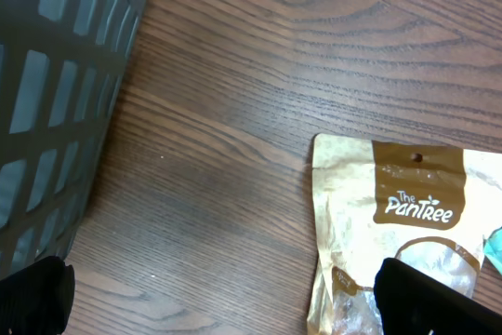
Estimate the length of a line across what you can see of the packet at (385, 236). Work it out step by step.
True span ≈ 12.5 cm
Opposite edges: (316, 234), (484, 239)
Span in pixels = √((484 − 316)² + (239 − 234)²) = 168 px
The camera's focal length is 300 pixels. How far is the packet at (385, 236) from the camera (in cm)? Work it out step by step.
Distance = focal length × true span ÷ span in pixels = 300 × 12.5 ÷ 168 = 22.3 cm
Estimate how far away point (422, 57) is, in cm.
22.0
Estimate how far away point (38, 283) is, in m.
0.08
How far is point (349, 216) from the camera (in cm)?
23.7
